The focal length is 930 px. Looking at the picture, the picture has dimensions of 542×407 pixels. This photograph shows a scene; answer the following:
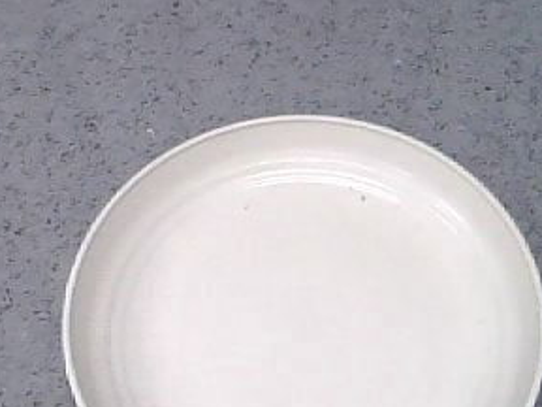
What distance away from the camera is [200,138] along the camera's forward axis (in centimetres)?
42.8

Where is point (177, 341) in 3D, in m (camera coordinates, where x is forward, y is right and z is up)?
(0.391, -0.039, -0.058)

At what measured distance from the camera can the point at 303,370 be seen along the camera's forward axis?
1.256 ft

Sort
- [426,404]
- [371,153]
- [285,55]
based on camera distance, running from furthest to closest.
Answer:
1. [285,55]
2. [371,153]
3. [426,404]

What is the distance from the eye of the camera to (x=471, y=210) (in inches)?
16.19

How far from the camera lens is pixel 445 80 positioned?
0.49 m

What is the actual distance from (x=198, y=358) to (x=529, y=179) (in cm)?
18.4

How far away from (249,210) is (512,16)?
19.7 centimetres

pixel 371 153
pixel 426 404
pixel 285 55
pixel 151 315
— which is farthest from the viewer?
pixel 285 55

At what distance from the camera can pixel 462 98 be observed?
478 millimetres

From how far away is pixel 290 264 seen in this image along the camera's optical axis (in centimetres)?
41.2

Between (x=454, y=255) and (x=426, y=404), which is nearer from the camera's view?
(x=426, y=404)

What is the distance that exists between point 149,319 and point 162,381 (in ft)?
0.10

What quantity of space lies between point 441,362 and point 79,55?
249 mm

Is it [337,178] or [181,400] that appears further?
[337,178]

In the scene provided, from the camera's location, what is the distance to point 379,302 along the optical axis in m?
0.40

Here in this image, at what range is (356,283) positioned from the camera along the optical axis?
1.332ft

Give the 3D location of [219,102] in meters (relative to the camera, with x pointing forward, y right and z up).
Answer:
(0.477, -0.026, 0.050)

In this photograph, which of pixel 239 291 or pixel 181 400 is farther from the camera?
pixel 239 291

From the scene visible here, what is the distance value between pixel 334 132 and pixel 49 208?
0.447 ft

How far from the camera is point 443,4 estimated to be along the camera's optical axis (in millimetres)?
519

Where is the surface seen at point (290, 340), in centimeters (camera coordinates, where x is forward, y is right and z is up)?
(39.1, 0.8, -5.8)

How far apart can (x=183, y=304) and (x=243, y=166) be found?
72 millimetres
